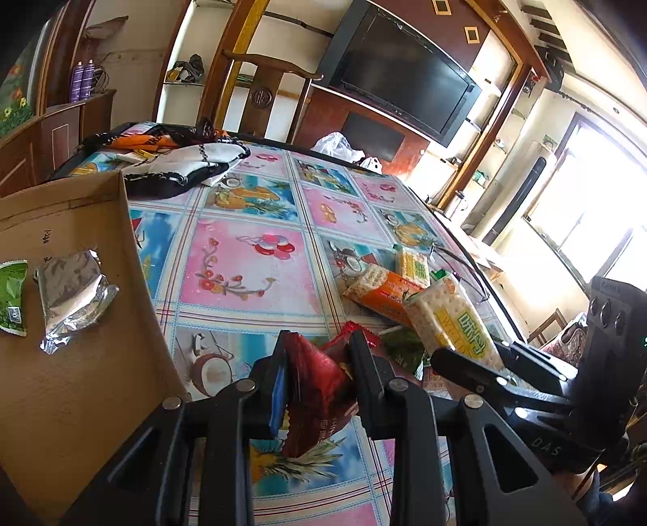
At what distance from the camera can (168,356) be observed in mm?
111

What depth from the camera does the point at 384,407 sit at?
71 mm

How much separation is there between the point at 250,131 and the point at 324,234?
869 millimetres

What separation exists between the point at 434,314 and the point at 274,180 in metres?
0.346

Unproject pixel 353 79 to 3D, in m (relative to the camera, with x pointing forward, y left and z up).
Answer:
(1.145, -0.186, 1.150)

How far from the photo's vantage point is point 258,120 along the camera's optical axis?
89.7 centimetres

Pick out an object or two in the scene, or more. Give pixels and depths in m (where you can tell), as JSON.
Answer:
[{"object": "dark red snack packet", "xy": [318, 389], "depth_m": 0.088}, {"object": "silver foil packet", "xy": [71, 293]}, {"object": "cardboard box", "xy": [81, 397]}, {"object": "green packet", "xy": [12, 295]}]

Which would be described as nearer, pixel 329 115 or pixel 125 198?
pixel 125 198

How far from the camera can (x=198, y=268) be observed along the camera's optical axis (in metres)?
0.210

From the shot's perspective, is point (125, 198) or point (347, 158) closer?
point (125, 198)

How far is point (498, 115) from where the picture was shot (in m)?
1.555

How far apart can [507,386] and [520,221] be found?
316.7cm

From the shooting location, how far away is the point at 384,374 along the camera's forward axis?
87 millimetres

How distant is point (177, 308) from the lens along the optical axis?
0.570 feet

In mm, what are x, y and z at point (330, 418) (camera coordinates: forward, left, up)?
(87, -4, -58)

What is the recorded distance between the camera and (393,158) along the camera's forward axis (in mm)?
1784

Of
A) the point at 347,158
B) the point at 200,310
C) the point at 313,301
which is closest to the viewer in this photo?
the point at 200,310

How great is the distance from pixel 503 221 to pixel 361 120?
201.7 cm
